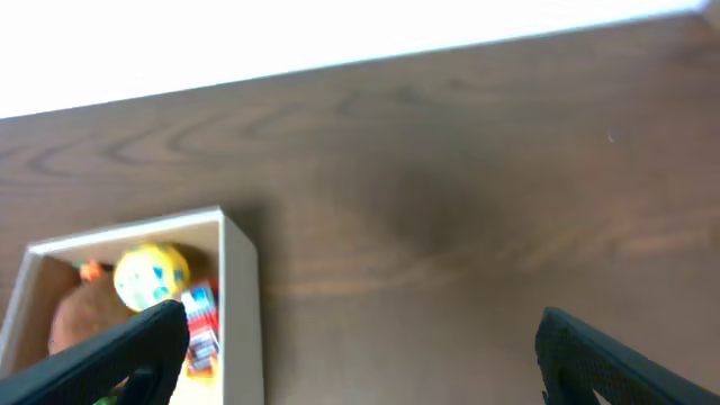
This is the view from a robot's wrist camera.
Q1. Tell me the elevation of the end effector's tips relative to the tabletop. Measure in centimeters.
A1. 29.2 cm.

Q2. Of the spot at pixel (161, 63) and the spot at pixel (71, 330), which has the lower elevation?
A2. The spot at pixel (161, 63).

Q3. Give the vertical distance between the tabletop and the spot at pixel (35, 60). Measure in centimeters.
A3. 9.5 cm.

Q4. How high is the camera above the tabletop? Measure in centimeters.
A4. 39.2 cm.

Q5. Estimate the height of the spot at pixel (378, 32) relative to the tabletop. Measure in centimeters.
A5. 5.4 cm.

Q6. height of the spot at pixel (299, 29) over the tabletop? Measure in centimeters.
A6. 7.7 cm.

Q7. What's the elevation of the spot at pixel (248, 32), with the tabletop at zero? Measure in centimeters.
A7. 8.5 cm.

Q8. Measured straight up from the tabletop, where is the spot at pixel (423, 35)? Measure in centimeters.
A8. 3.7 cm.

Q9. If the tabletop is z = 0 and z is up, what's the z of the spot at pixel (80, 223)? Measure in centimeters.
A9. 0.0 cm.

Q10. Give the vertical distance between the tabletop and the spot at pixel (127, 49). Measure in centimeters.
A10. 9.1 cm.

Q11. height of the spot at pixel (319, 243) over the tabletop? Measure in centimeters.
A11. 0.0 cm.

